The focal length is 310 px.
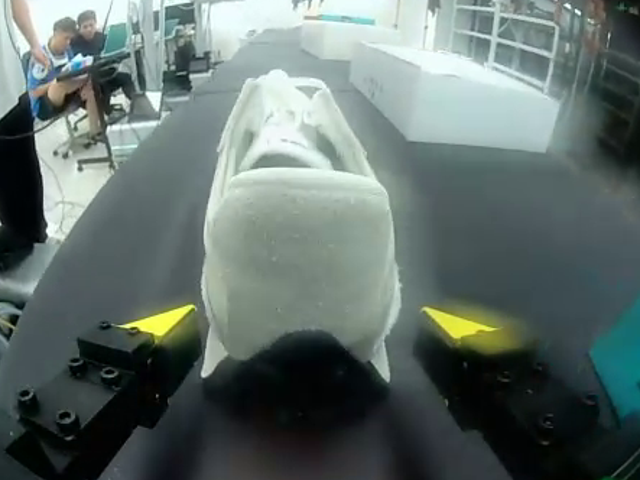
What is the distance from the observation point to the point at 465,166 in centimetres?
33.9

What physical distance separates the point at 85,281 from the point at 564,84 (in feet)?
11.86

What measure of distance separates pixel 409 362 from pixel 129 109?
2170 mm

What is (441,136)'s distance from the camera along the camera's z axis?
1.253 ft

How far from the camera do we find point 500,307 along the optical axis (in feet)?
0.60

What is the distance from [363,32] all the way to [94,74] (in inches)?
70.77

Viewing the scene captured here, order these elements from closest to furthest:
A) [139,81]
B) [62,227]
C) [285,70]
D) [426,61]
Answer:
1. [426,61]
2. [285,70]
3. [62,227]
4. [139,81]

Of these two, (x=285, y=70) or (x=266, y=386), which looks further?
(x=285, y=70)

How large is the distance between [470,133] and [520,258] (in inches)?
9.35

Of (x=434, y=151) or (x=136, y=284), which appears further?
(x=434, y=151)

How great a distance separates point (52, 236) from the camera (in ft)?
3.84

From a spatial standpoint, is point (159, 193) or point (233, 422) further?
point (159, 193)

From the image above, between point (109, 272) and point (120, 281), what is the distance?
0.01 metres

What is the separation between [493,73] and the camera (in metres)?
0.50

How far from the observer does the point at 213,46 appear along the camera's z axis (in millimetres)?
3356

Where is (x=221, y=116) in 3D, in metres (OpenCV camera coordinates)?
(-0.153, -0.188, 0.426)

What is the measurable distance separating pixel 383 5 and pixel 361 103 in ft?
13.86

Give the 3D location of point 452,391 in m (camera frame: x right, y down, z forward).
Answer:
(0.038, 0.045, 0.074)

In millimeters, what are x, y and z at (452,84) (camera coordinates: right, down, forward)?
(175, -195, 330)

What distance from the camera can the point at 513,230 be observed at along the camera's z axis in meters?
0.25

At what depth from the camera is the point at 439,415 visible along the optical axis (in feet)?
0.42

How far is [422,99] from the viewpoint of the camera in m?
0.34

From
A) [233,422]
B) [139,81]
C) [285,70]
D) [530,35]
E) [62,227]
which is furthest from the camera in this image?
[530,35]
